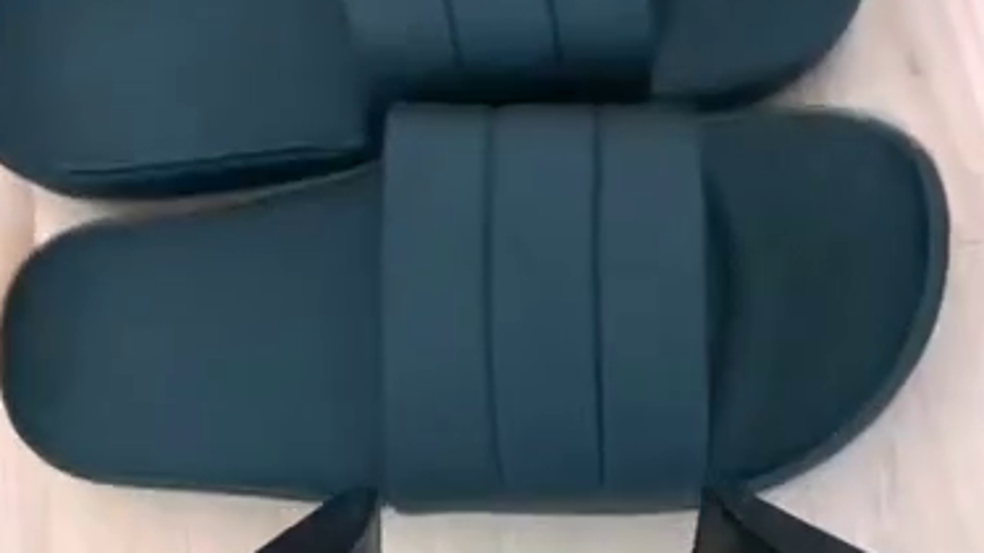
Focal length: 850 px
**To get closer to the dark bumpy slide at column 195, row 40, which way should the gripper slide sideways in the camera's view, left or right?**
Left.

**Would pulling the dark bumpy slide to the right bring it closer to the centre of the photo?**
Yes.

